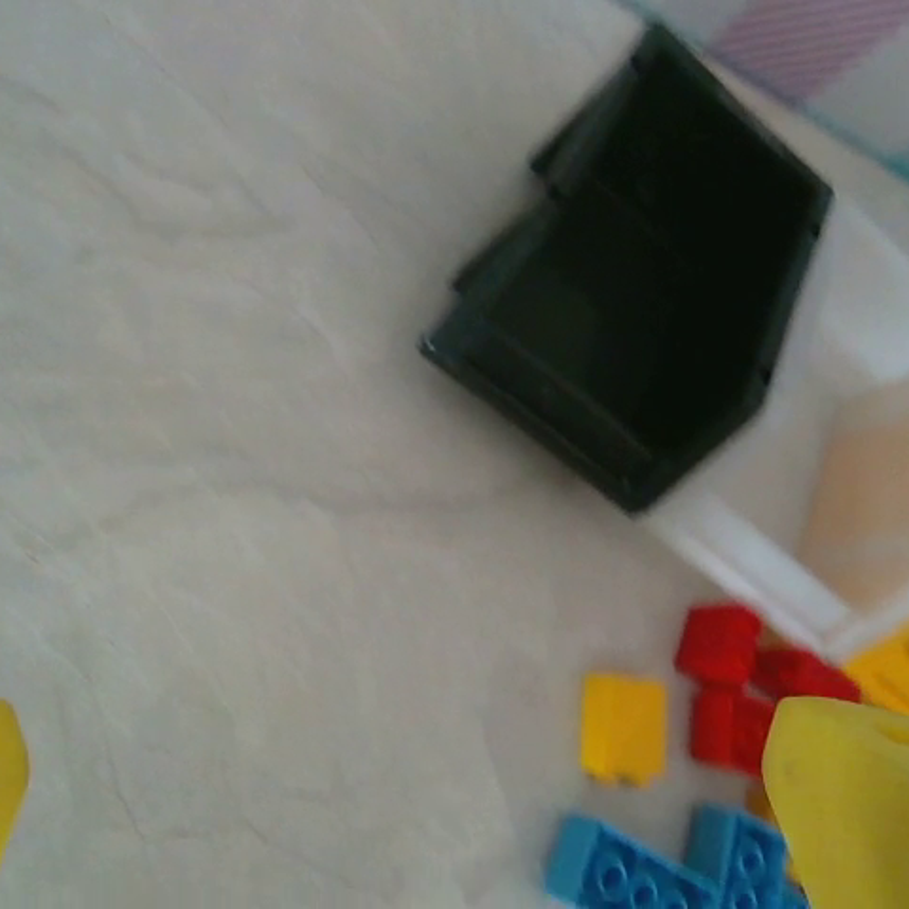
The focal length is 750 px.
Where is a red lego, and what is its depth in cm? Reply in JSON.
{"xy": [716, 652], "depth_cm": 32.1}
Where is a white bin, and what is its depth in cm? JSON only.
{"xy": [830, 516], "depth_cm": 37.8}
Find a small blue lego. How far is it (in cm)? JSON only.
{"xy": [599, 870], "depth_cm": 27.4}
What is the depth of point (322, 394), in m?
0.302
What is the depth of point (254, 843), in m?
0.250
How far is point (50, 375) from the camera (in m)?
0.262
